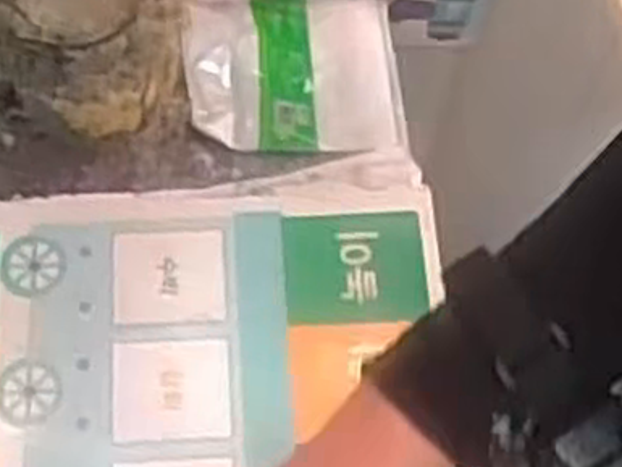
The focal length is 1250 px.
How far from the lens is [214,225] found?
2.557 ft

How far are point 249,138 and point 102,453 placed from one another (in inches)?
8.83

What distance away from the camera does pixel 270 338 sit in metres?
0.749

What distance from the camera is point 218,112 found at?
813 millimetres

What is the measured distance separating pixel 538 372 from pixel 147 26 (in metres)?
0.364

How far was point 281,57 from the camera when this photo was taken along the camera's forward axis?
33.16 inches

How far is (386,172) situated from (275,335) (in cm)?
13.4

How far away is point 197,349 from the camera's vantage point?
0.743 metres

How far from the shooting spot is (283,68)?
0.837 metres

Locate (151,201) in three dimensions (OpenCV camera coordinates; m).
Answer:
(-0.100, -0.020, 0.785)

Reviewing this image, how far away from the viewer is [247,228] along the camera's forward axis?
779 mm

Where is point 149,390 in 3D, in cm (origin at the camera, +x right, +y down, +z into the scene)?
(-9.4, 9.0, 73.1)

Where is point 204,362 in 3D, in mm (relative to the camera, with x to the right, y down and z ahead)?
(-63, 75, 738)

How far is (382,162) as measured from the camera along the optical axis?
2.659ft

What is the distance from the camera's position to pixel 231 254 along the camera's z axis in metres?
0.771
